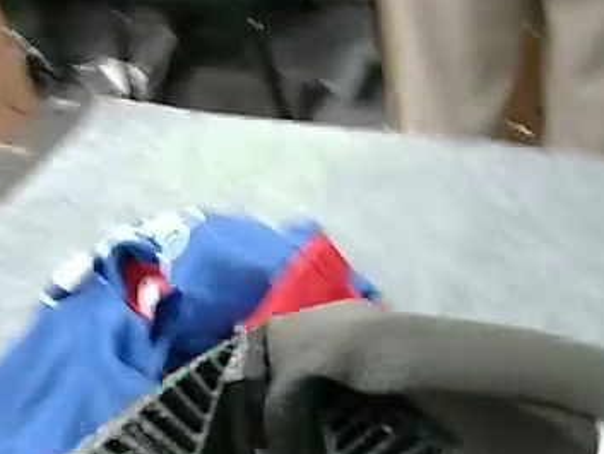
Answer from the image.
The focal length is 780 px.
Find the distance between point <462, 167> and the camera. roughly 2.0 feet
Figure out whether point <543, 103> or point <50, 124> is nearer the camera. point <543, 103>
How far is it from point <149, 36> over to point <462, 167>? roughly 5.9 feet
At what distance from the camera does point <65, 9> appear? roughly 8.0 feet
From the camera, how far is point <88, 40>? roughly 7.6 feet
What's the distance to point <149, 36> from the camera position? roughly 7.4 feet
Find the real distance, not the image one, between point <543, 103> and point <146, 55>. roughly 4.7 feet
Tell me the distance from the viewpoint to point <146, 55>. roughly 7.1 feet
